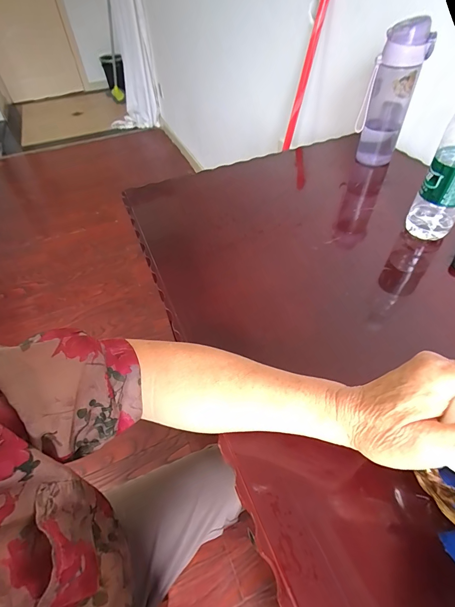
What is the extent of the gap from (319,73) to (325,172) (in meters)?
0.32

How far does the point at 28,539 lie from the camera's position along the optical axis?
0.743ft

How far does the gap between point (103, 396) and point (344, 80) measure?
99.5 cm

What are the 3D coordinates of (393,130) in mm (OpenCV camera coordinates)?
(310, -324, 583)

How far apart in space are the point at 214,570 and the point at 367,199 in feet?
3.25

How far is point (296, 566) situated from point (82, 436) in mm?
201

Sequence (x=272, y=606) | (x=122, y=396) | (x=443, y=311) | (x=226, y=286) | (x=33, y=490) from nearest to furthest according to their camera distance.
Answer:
(x=33, y=490)
(x=122, y=396)
(x=226, y=286)
(x=443, y=311)
(x=272, y=606)

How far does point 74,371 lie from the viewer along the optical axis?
24.9 cm

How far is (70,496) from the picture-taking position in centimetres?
25.7

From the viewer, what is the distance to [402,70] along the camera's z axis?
51.7 cm

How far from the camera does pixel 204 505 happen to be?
0.50 metres

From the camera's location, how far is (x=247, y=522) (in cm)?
87.5

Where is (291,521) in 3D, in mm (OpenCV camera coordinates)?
(53, 179, 256)

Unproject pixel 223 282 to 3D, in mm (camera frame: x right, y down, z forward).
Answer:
(-6, -31, 458)

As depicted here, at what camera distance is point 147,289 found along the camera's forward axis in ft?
4.74

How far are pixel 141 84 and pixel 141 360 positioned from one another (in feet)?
8.29

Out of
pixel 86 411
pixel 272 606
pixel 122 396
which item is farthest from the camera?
pixel 272 606

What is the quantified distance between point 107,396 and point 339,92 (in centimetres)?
99.3

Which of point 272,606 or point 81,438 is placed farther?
point 272,606

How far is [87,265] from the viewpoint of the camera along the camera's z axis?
164.0cm

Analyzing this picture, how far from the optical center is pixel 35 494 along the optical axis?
0.23 m

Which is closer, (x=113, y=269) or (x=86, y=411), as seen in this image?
(x=86, y=411)

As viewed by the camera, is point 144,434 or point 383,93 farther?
point 144,434
